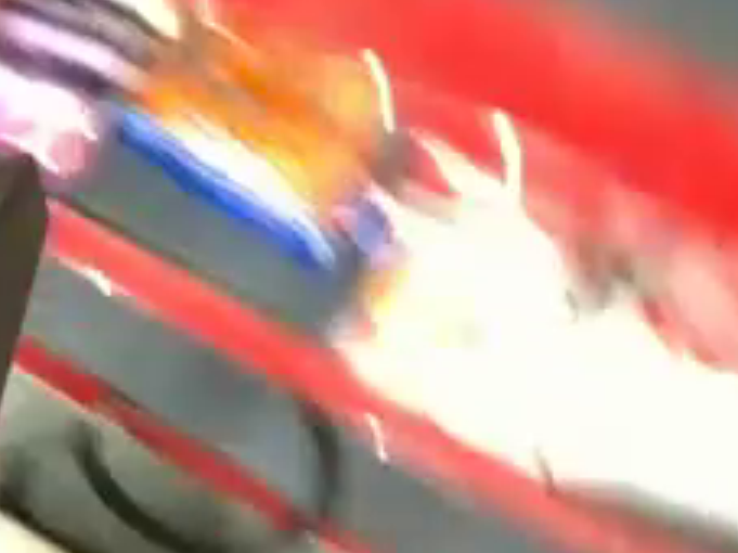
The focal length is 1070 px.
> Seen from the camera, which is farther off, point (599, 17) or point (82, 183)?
point (82, 183)
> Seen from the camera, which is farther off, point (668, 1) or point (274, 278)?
point (274, 278)
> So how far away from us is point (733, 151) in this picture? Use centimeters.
24.3
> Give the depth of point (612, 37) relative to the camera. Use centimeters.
24.0
